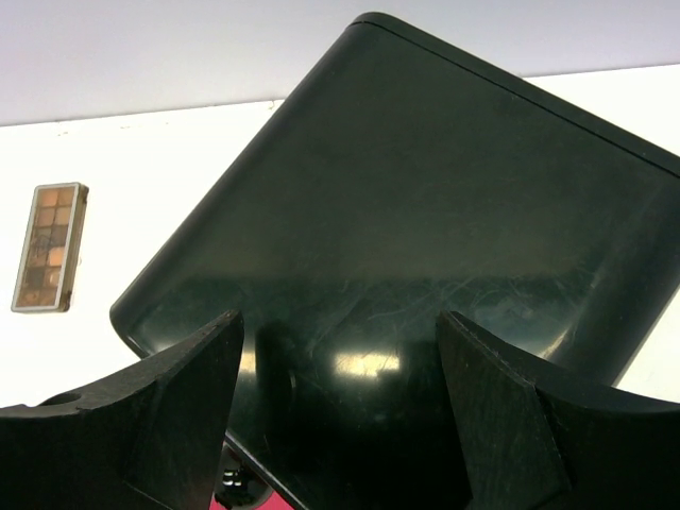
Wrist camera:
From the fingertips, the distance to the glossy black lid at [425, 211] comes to 5.7 centimeters.
